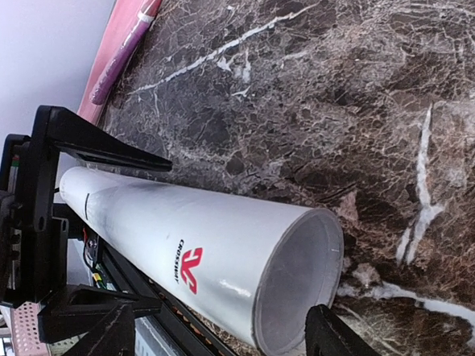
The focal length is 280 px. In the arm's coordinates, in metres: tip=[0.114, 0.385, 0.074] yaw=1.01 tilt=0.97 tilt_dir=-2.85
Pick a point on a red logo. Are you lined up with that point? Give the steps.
Red logo: pixel (192, 258)
Spot straight below the gripper: (221, 320)
Error right in the image ≈ -0.017 m
Error up in the image ≈ 0.023 m
Image right, in the arm's axes = (cos(yaw), sin(yaw)) = (cos(1.01), sin(1.01)) = (0.532, 0.847)
Image up, in the arm's axes = (-sin(yaw), cos(yaw)) = (-0.847, 0.532)
Move = error right · image right + error up · image up = -0.017 · (0.532, 0.847) + 0.023 · (-0.847, 0.532) = (-0.029, -0.002) m
New position = tip + move = (0.114, 0.385) + (-0.029, -0.002) = (0.085, 0.383) m
Distance to move = √((-0.029)² + (-0.002)²) = 0.029 m
Lined up (within 0.02 m)? 0.029 ≥ 0.02, so no
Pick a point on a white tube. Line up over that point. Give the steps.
White tube: pixel (251, 262)
Spot straight below the gripper: (221, 320)
Error right in the image ≈ 0.013 m
Error up in the image ≈ 0.025 m
Image right, in the arm's axes = (cos(yaw), sin(yaw)) = (cos(1.01), sin(1.01)) = (0.532, 0.847)
Image up, in the arm's axes = (-sin(yaw), cos(yaw)) = (-0.847, 0.532)
Move = error right · image right + error up · image up = 0.013 · (0.532, 0.847) + 0.025 · (-0.847, 0.532) = (-0.014, 0.024) m
New position = tip + move = (0.114, 0.385) + (-0.014, 0.024) = (0.100, 0.409) m
Distance to move = √((-0.014)² + 0.024²) = 0.028 m
Already lined up (within 0.02 m)? 0.028 ≥ 0.02, so no
